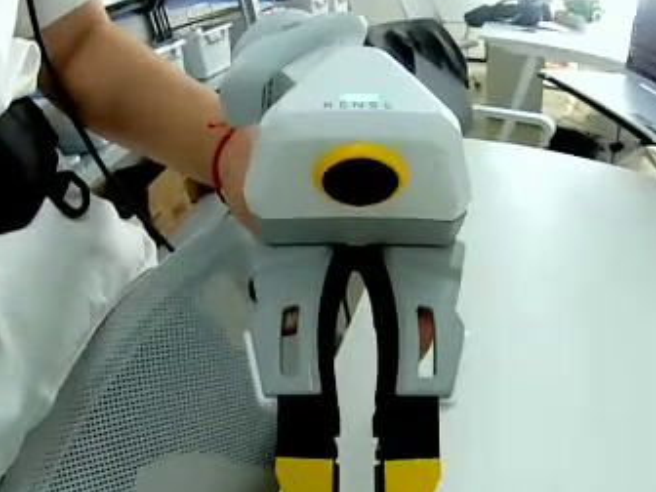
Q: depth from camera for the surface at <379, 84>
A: Approx. 12 cm
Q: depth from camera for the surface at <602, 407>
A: Approx. 28 cm
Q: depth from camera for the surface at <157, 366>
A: Approx. 27 cm
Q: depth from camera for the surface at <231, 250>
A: Approx. 33 cm
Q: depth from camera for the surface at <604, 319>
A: Approx. 35 cm
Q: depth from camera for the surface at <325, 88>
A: Approx. 12 cm
